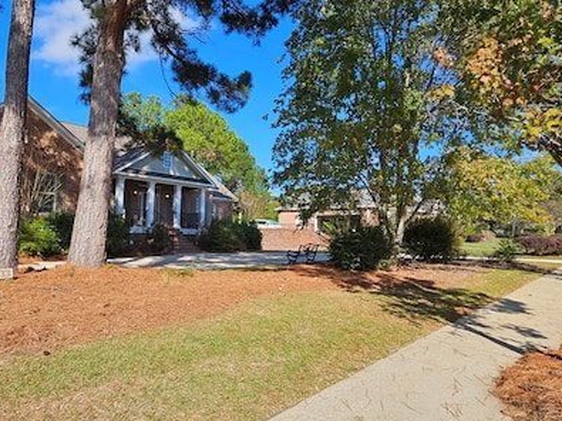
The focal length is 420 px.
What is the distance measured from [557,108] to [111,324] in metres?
5.24

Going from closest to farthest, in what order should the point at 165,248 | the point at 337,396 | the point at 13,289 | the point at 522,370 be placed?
the point at 337,396 < the point at 522,370 < the point at 13,289 < the point at 165,248

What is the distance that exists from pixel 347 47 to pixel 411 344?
8307 mm

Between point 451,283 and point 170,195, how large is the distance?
17.7 meters

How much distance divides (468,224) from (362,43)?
22.9ft

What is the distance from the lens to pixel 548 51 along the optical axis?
4.69 meters

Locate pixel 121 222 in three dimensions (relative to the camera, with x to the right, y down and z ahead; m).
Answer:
(-6.53, 0.50, 16.24)

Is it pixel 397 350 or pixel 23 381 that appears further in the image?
pixel 397 350

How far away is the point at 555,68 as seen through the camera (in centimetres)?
466

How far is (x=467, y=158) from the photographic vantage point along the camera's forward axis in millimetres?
11433

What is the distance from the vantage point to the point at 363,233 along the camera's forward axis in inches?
527

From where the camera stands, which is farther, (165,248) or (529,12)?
(165,248)

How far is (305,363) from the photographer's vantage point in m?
4.61

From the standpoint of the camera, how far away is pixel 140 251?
1827cm

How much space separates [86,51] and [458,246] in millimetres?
15946

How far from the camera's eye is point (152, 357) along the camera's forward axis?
419cm

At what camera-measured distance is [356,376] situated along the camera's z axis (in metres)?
4.43

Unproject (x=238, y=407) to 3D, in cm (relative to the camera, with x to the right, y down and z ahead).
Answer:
(-36, 160, 338)

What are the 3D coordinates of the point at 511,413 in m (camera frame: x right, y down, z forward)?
(1.86, 1.68, 3.83)

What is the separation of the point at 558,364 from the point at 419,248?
1349 centimetres

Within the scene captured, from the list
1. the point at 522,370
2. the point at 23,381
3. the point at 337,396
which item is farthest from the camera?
the point at 522,370

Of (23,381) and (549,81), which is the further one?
(549,81)

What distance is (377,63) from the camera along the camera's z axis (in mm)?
11538
